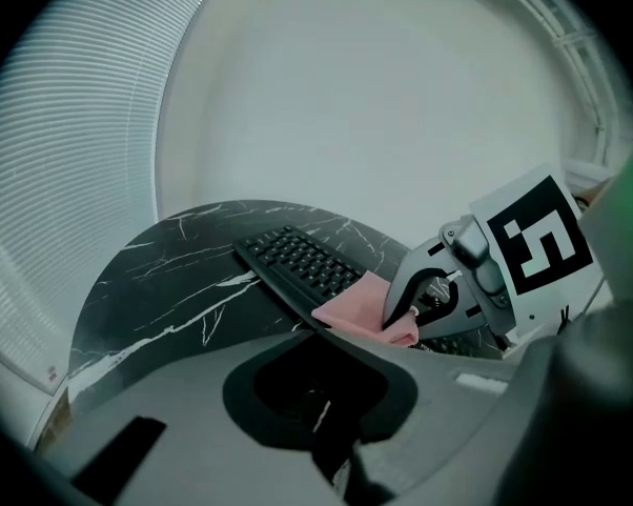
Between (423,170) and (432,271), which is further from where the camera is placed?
(423,170)

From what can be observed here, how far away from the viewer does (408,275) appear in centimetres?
14.9

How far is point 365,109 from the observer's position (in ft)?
1.95

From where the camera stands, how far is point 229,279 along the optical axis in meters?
0.19

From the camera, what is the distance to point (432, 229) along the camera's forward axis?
0.86 m

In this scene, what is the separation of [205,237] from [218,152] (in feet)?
2.80

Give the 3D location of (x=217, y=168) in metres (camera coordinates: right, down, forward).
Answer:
(-0.606, -0.510, 0.802)

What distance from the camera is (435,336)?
120mm

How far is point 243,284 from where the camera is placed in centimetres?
19.5

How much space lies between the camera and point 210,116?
642 mm

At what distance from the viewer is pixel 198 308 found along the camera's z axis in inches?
5.68

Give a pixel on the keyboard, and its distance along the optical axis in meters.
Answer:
[302,268], 0.231 meters

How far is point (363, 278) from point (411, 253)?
10.5 cm

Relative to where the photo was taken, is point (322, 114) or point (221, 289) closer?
point (221, 289)

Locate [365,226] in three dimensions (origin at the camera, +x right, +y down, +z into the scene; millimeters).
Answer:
(196, -105, 614)

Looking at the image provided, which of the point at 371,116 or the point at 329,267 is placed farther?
the point at 371,116

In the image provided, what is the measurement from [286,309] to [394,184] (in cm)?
85.6

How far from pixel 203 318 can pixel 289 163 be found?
0.83 metres
